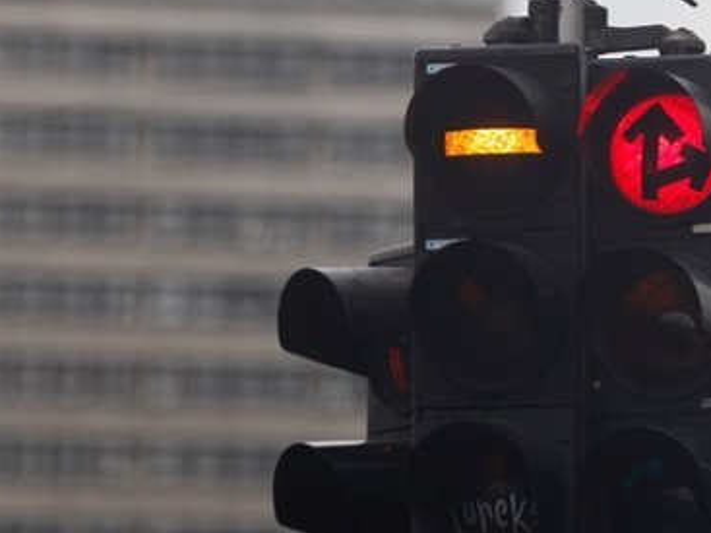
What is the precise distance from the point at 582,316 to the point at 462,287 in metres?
0.25

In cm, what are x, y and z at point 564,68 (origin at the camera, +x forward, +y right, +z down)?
(1598, 42, -40)

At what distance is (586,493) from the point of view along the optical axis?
15.5 meters

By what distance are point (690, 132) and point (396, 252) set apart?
1.53 m

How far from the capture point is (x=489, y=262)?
1567cm

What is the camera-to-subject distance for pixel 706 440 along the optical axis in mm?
15541

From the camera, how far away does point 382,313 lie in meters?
16.7

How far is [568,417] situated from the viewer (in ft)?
51.2

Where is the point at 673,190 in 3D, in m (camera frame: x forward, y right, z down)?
(15.75, 0.63, -0.15)

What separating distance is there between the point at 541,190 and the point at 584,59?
340 millimetres

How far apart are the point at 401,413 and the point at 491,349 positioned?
3.31ft

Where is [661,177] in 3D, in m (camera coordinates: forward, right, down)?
(15.77, 0.61, -0.18)

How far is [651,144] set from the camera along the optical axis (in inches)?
621

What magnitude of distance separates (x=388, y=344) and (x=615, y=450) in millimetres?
1310

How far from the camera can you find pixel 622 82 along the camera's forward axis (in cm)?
1583

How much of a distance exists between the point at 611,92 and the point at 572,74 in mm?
157

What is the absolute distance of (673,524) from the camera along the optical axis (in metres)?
15.5

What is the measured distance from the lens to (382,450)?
16.5 meters
